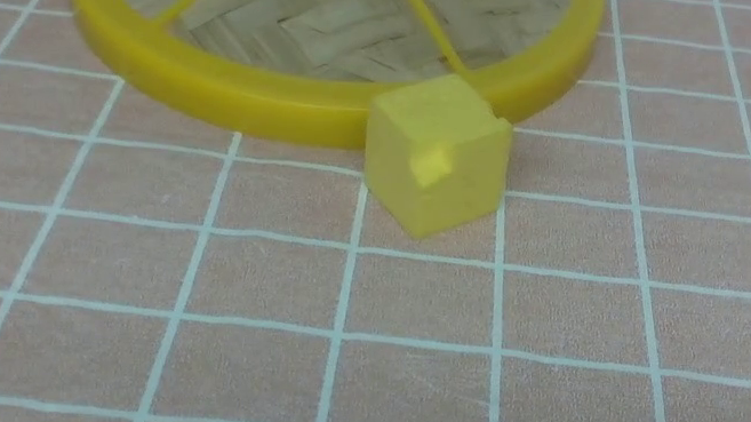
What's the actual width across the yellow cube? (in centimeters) 5.7
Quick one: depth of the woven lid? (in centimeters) 42.1
